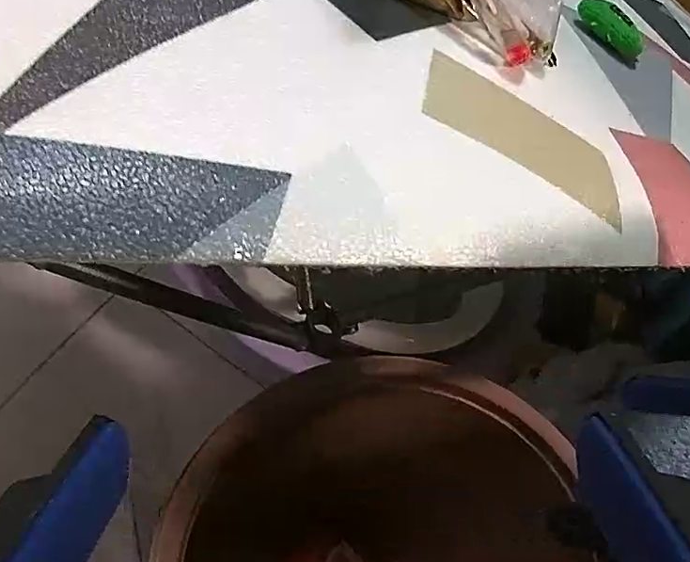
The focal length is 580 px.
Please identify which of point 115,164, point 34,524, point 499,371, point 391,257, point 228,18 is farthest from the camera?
point 499,371

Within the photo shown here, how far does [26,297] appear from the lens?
606 mm

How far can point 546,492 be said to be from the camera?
0.329 metres

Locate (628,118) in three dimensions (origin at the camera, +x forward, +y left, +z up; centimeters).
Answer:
(25.4, -14.0, 7.9)

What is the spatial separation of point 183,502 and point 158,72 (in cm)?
17.6

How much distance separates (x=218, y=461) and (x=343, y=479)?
0.660 ft

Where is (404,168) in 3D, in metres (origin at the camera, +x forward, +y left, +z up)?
(0.168, -0.018, 0.033)

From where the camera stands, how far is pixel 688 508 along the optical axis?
0.077 m

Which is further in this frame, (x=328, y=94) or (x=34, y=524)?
(x=328, y=94)

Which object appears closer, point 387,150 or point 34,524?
point 34,524

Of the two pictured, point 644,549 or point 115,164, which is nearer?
point 644,549

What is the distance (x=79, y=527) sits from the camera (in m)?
0.089

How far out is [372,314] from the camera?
0.489m

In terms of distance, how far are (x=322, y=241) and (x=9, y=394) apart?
54.0cm

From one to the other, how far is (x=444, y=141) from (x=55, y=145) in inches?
4.62

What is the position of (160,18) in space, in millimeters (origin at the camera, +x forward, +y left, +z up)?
(170, 61, 86)

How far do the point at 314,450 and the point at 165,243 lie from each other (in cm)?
27.4

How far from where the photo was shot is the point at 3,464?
492 mm

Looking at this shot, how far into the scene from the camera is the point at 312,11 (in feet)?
0.667

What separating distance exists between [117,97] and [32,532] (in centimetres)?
11.3

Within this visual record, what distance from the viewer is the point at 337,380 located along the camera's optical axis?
0.979 feet

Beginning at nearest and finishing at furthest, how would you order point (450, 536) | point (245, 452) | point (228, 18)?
point (228, 18) < point (245, 452) < point (450, 536)

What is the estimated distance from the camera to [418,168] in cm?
17.0
